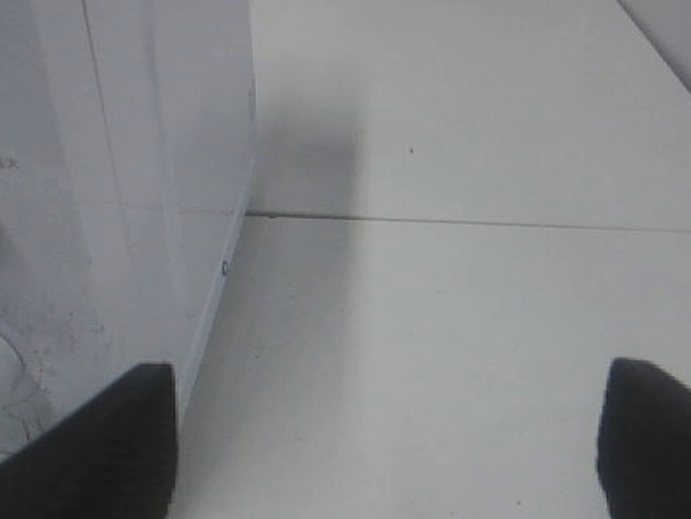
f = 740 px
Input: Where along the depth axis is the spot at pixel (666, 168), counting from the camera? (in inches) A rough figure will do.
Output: 23 in
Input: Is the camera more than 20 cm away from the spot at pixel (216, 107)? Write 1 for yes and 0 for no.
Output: 1
